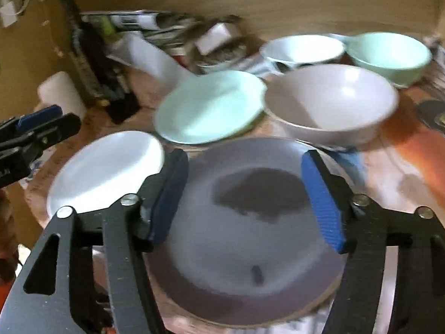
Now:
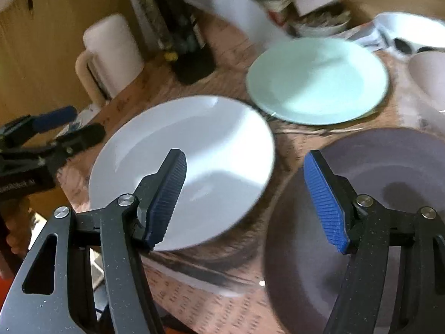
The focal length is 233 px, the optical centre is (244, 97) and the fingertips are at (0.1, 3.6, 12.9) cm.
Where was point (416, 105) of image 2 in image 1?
[284, 116]
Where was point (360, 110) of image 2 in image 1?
[238, 127]
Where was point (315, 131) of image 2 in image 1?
[203, 148]
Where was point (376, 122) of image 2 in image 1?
[249, 135]
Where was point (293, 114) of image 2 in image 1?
[187, 137]
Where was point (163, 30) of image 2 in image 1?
[95, 82]
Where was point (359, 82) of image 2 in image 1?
[244, 104]
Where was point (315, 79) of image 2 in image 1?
[211, 107]
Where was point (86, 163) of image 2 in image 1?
[47, 191]
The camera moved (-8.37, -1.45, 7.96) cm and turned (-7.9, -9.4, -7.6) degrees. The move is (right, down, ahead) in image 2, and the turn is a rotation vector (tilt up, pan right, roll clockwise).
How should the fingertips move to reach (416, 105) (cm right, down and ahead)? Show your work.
Match in image 1: (284, 116)
Lens distortion: too large to triangulate
Estimated depth ≈ 21.6 cm
Right of the camera ≈ 19.9 cm
Down from the camera ≈ 0.9 cm
Offset = (right, down, depth) − fingertips = (19.9, 0.9, 21.6) − (0.1, 3.6, 12.9) = (19.8, -2.7, 8.7) cm
Would closing now pinch that exact spot? no
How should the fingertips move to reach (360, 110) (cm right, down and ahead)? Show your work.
Match in image 1: (238, 127)
Lens distortion: too large to triangulate
Estimated depth ≈ 21.9 cm
Right of the camera ≈ 12.0 cm
Down from the camera ≈ 1.2 cm
Offset = (right, down, depth) − fingertips = (12.0, 1.2, 21.9) − (0.1, 3.6, 12.9) = (11.9, -2.4, 9.0) cm
Would closing now pinch that exact spot? no
